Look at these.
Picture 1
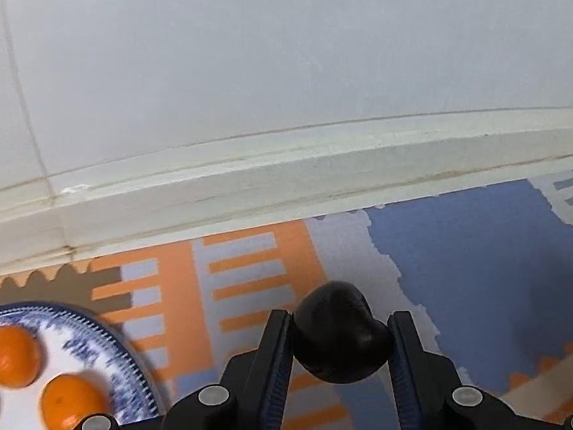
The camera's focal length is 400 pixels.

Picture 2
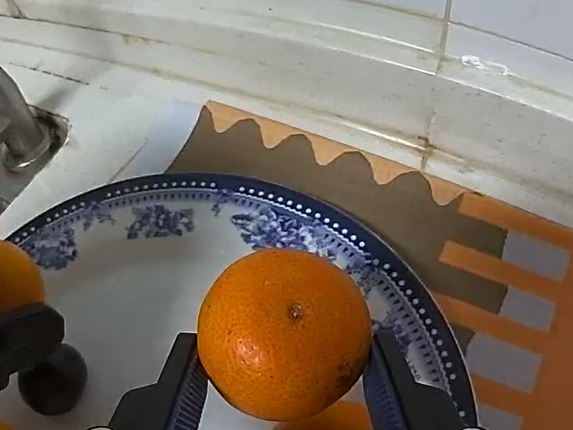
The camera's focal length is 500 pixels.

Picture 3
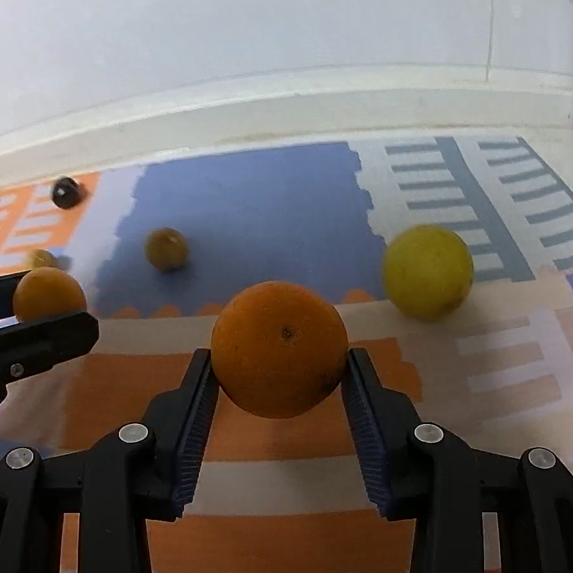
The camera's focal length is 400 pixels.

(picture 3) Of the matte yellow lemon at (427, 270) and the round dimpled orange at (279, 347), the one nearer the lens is the round dimpled orange.
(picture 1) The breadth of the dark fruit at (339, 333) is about 0.025 meters.
